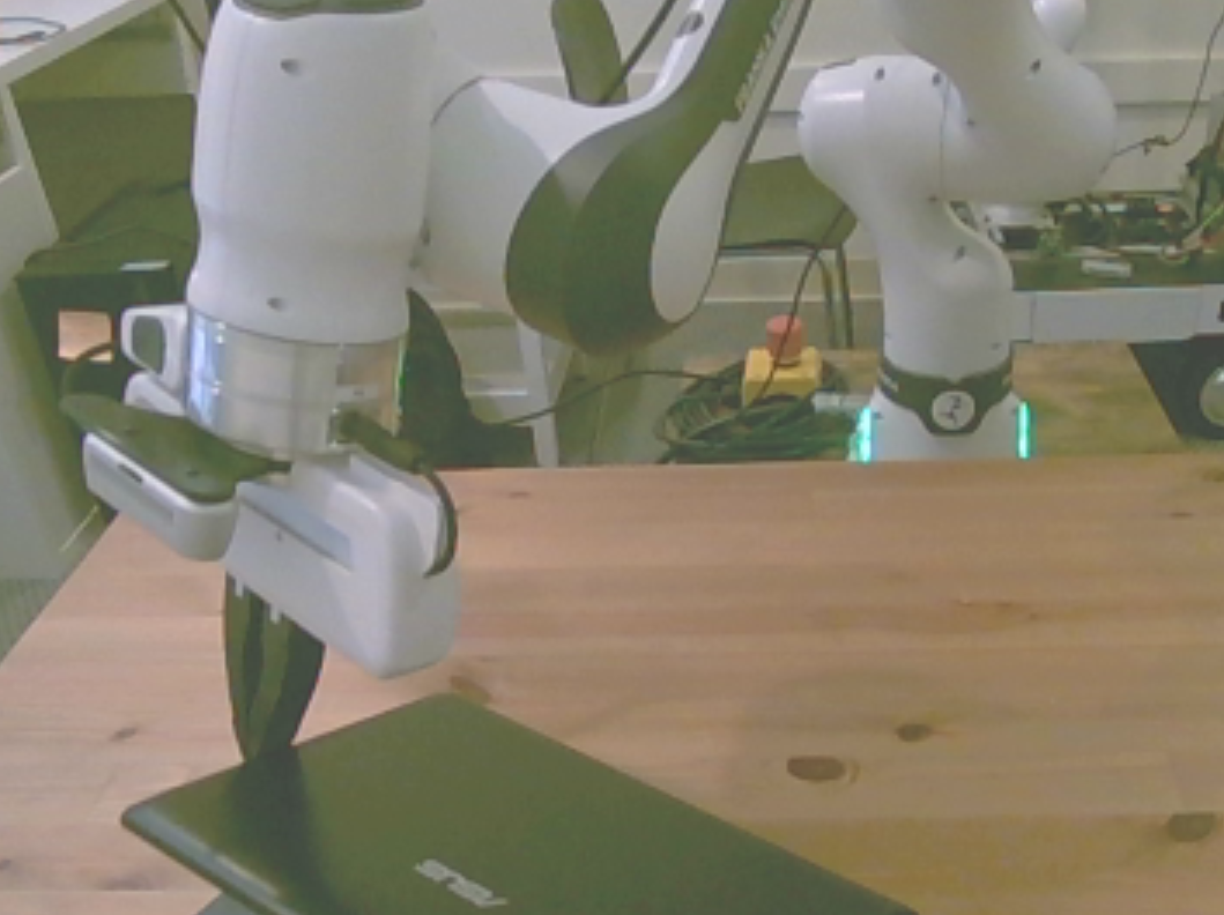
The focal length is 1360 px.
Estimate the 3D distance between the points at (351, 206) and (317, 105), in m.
0.037
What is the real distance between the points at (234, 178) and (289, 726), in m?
0.259
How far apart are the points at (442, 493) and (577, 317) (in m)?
0.092
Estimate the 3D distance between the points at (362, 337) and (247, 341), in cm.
4.2
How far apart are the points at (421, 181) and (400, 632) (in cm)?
17.6
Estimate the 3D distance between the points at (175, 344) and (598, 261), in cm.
17.5
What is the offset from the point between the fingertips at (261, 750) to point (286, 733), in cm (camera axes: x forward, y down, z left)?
-0.8, -0.9, -1.4
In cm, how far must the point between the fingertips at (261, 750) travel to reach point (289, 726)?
2.2
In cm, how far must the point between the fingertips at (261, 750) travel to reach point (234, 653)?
5.3
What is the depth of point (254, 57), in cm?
48.2
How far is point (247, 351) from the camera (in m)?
0.521
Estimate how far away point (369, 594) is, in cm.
53.7
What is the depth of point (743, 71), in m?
0.579
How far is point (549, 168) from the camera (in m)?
0.540
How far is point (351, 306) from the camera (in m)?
0.527
